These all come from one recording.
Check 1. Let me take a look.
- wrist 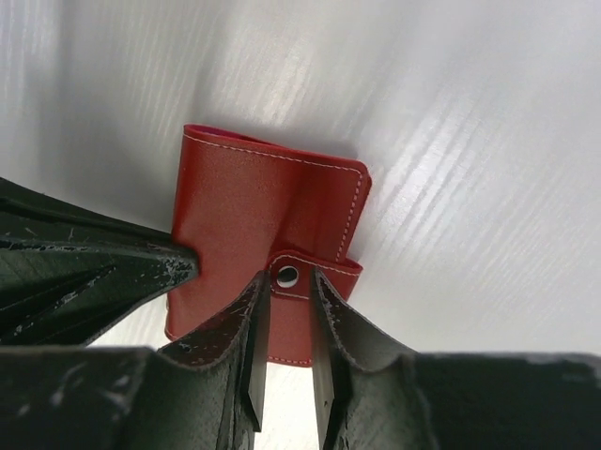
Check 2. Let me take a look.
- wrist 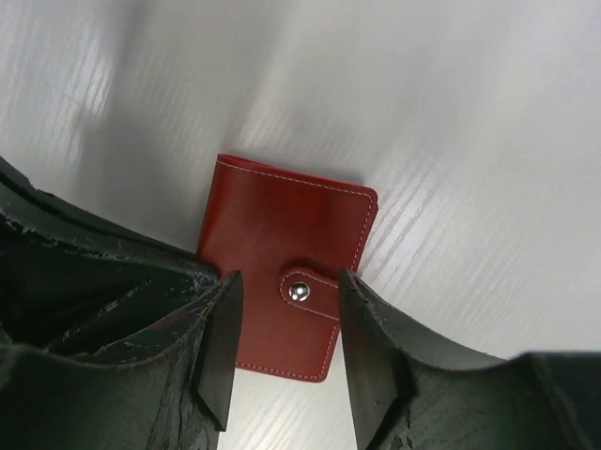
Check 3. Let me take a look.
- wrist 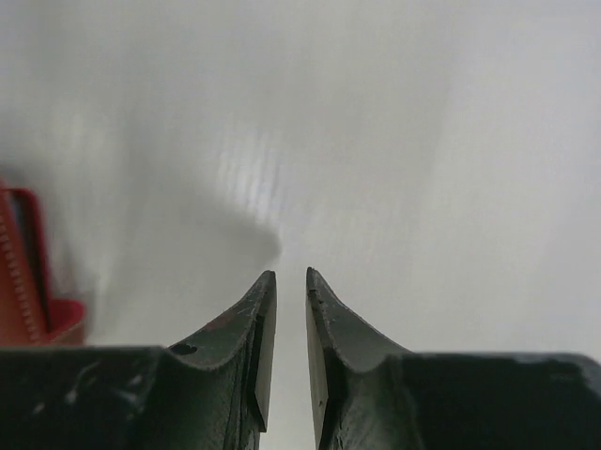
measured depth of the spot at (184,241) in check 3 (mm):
151
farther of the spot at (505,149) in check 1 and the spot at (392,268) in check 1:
spot at (392,268) in check 1
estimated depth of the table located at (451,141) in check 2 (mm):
171
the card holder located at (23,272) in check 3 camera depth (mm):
118
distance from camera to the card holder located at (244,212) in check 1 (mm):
155
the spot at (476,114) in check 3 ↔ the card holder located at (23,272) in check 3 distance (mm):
211
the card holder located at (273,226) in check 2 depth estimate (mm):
169
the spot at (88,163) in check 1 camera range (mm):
168
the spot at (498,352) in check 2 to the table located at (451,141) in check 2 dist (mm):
118
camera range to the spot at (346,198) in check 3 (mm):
175
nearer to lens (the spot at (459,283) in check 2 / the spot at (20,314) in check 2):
spot at (20,314) in check 2
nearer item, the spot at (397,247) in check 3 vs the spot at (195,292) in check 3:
spot at (195,292) in check 3
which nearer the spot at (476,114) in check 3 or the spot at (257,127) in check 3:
spot at (257,127) in check 3
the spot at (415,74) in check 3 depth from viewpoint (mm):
172
